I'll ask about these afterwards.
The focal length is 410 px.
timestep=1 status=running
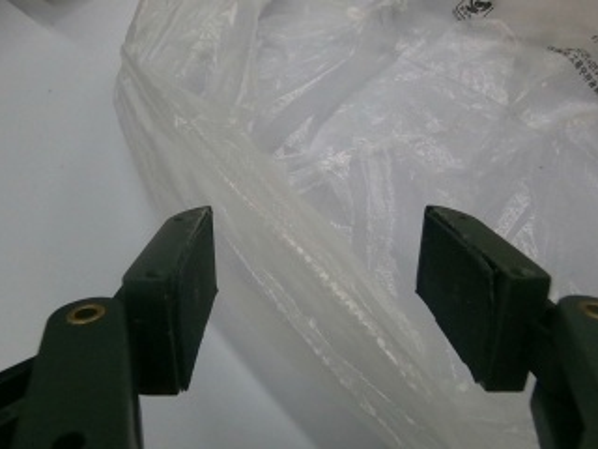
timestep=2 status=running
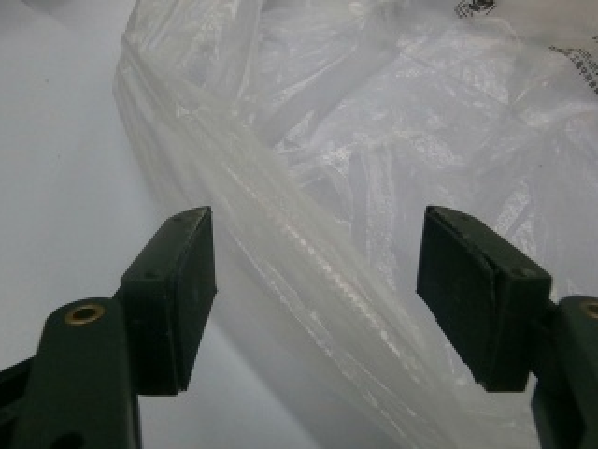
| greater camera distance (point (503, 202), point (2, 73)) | point (2, 73) |
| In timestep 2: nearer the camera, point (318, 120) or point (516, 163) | point (516, 163) |
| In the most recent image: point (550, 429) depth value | 0.064 m |
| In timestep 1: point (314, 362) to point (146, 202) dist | 0.115 m |
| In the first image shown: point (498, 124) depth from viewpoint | 0.181 m |
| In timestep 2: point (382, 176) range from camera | 0.180 m |
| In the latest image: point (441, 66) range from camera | 0.203 m |
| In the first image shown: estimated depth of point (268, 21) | 0.255 m |
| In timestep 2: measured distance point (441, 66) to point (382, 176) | 0.071 m |
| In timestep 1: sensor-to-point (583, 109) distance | 0.175 m |
